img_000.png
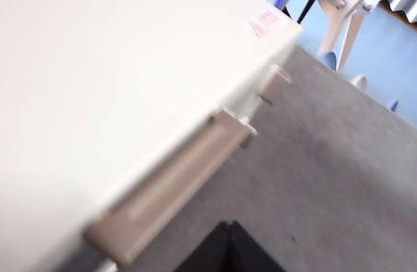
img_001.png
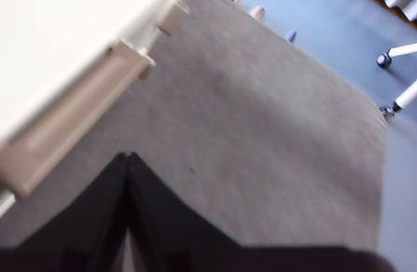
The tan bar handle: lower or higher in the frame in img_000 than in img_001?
Lower

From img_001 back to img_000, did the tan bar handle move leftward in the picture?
No

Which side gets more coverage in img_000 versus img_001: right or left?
Left

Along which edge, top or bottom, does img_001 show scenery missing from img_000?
Bottom

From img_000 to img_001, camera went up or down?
Down

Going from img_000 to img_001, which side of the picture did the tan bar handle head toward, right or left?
Left

